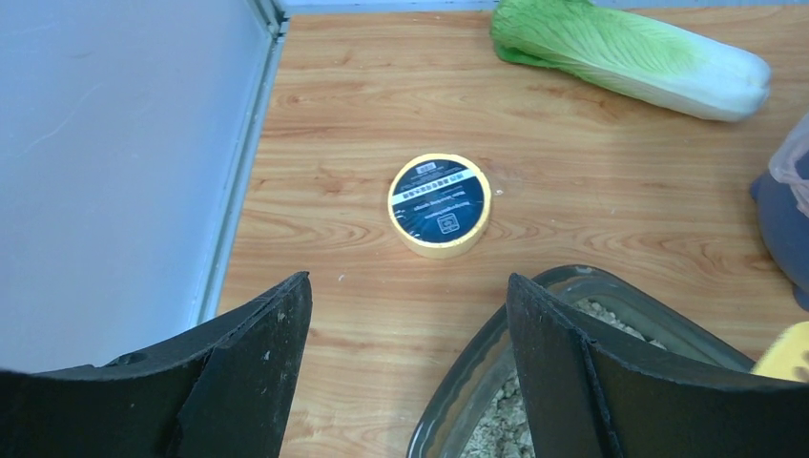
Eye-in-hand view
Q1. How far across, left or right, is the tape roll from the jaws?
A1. 0.029 metres right

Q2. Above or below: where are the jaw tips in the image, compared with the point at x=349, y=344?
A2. above

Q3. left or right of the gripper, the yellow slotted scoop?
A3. right

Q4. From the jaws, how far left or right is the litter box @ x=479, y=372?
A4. 0.055 metres right

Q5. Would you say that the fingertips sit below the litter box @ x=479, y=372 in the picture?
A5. no

